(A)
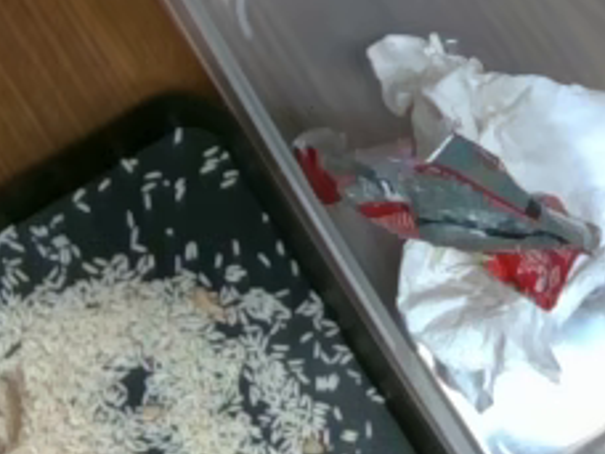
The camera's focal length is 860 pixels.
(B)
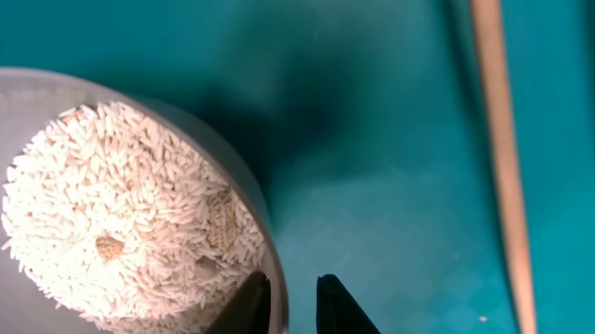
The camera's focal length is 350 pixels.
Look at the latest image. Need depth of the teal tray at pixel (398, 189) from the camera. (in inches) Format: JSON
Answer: {"result_in": 4.9}
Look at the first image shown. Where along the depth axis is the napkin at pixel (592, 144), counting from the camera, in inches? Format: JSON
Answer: {"result_in": 13.7}
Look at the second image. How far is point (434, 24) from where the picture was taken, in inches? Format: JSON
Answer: {"result_in": 4.2}
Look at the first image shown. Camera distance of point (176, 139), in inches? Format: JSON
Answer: {"result_in": 14.6}
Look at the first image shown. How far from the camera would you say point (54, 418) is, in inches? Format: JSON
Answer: {"result_in": 14.6}
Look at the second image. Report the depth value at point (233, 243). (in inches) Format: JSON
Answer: {"result_in": 4.6}
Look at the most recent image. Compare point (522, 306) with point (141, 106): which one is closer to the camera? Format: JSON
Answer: {"result": "point (141, 106)"}
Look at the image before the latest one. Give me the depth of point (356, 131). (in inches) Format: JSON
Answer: {"result_in": 14.8}
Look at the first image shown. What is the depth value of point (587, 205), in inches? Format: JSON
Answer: {"result_in": 13.8}
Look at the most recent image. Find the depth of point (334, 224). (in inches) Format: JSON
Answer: {"result_in": 5.1}
